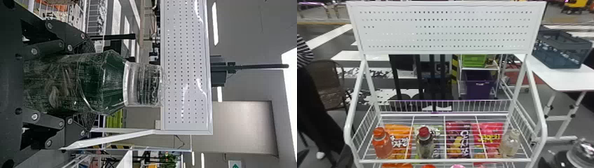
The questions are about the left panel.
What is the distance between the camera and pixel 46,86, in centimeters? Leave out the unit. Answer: 12.0
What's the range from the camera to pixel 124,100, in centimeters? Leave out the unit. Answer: 11.8
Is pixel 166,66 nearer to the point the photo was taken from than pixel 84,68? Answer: No.
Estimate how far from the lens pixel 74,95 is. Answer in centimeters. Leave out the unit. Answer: 11.3
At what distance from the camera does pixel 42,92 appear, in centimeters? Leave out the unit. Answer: 12.1
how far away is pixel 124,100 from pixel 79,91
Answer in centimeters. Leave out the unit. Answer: 3.3
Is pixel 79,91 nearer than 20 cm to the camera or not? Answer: Yes.
